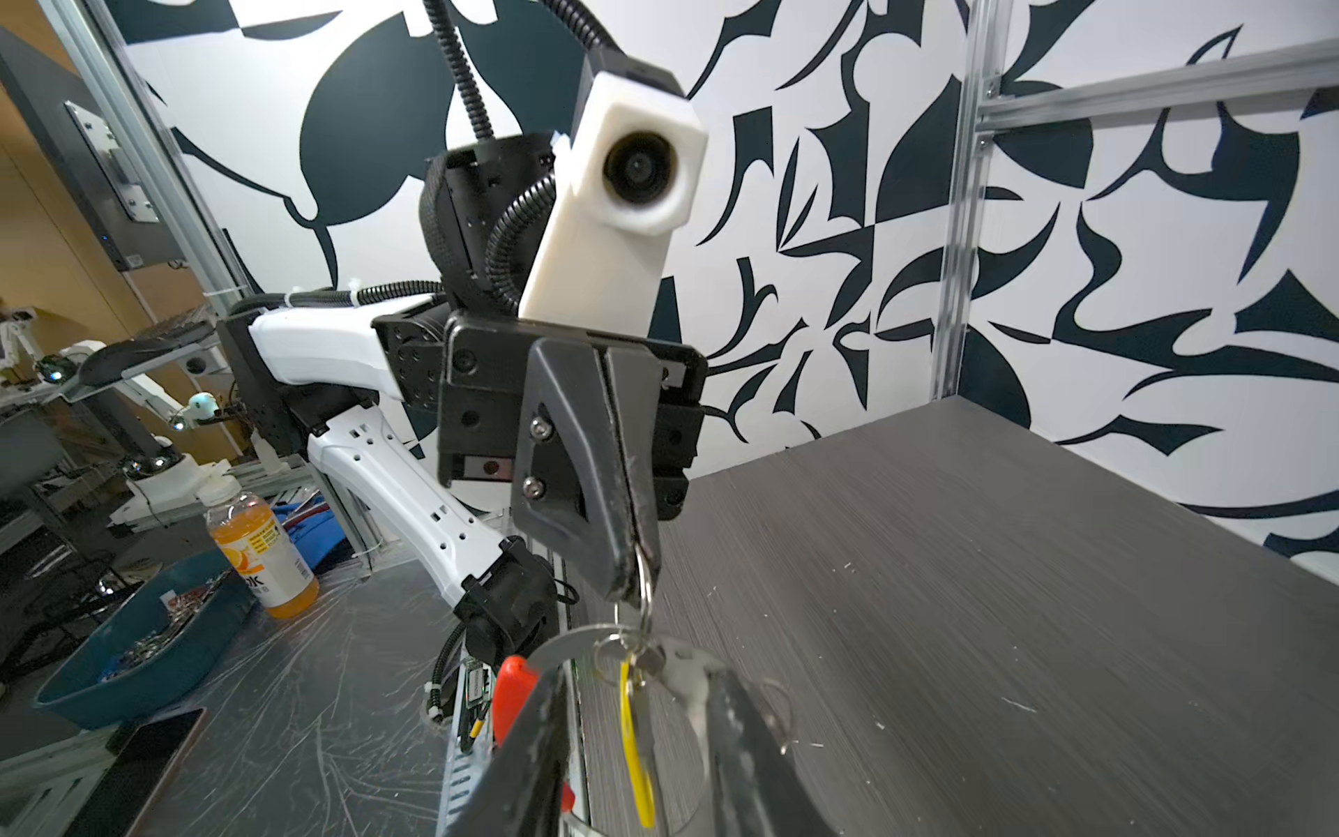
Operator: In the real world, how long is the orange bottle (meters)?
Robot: 0.205
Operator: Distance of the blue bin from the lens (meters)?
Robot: 0.579
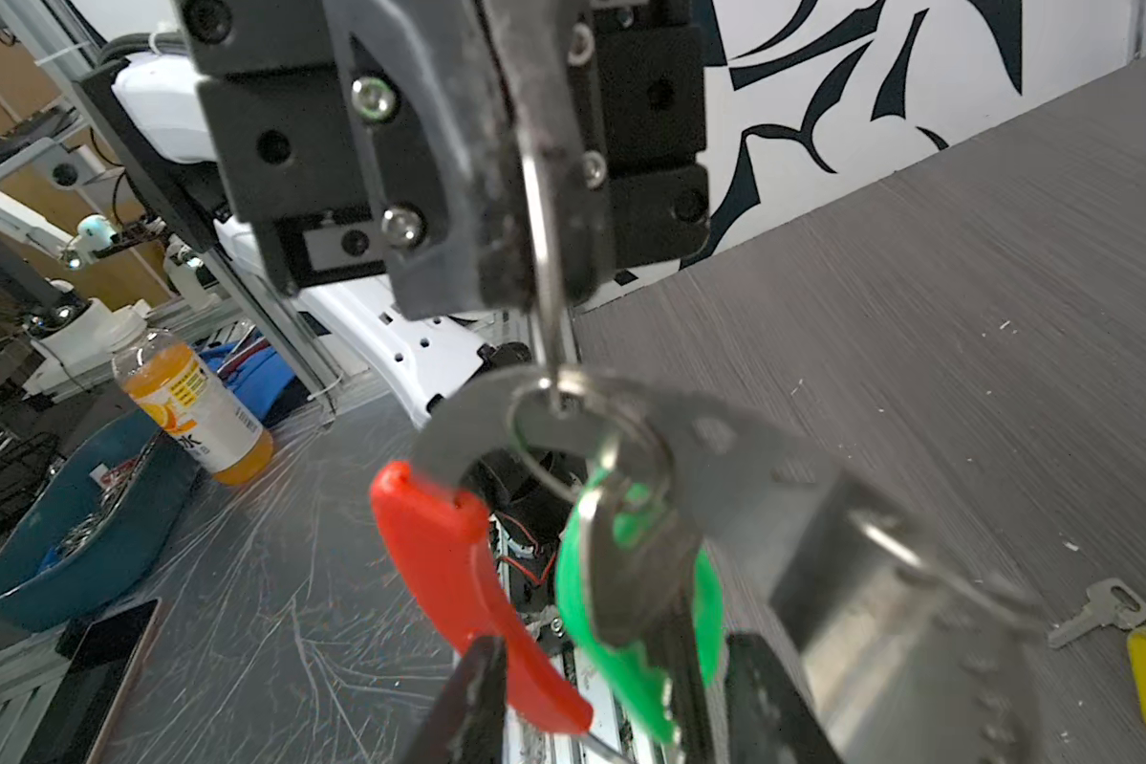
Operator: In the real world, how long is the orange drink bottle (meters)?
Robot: 0.171
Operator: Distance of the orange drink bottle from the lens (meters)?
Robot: 0.635
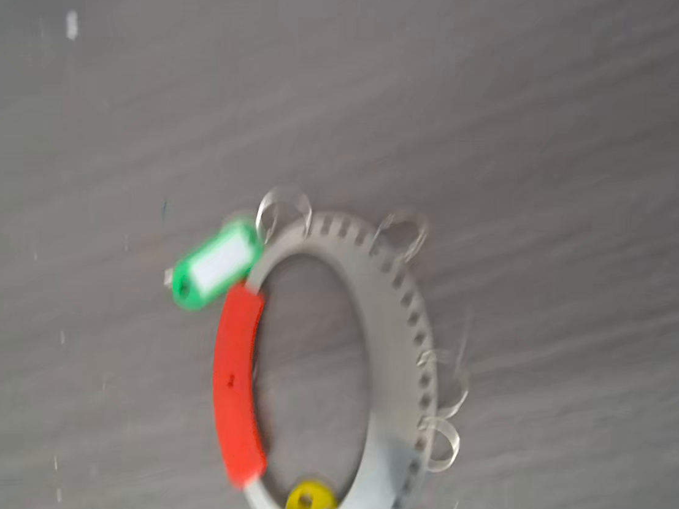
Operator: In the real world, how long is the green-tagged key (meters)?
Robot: 0.050
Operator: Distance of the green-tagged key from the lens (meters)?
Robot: 0.195
